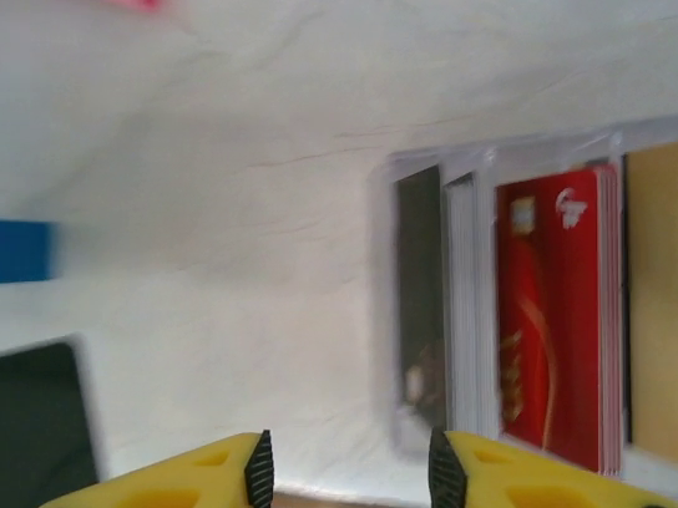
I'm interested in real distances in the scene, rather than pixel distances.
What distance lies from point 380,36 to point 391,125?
0.04 meters

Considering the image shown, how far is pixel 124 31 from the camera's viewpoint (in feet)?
0.82

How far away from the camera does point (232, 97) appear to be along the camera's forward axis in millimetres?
231

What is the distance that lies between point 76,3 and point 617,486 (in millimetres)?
306

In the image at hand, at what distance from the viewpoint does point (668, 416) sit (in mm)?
125

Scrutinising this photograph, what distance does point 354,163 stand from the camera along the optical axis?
213mm

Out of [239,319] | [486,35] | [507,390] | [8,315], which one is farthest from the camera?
[8,315]

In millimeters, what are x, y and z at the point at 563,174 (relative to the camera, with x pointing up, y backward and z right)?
(23, -140, 65)

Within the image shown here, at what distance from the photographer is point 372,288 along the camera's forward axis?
0.693 feet

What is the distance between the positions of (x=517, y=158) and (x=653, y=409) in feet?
0.33

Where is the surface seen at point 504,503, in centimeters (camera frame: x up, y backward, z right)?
(-3.3, -6.3, 2.2)

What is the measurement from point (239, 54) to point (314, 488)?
8.00 inches

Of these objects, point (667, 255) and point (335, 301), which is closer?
point (667, 255)

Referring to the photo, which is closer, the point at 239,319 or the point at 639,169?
the point at 639,169

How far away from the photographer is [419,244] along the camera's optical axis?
15.7 cm

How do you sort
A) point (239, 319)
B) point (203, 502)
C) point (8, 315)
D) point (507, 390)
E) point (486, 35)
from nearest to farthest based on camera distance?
point (203, 502) < point (507, 390) < point (486, 35) < point (239, 319) < point (8, 315)

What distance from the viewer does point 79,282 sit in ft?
0.85

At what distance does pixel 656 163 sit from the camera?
128mm

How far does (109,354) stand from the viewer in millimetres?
254

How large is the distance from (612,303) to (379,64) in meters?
0.14

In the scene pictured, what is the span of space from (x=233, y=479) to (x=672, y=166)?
0.13 meters

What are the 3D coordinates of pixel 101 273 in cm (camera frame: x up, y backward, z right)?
(-1.0, -25.4, -12.4)

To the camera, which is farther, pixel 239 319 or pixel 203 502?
pixel 239 319
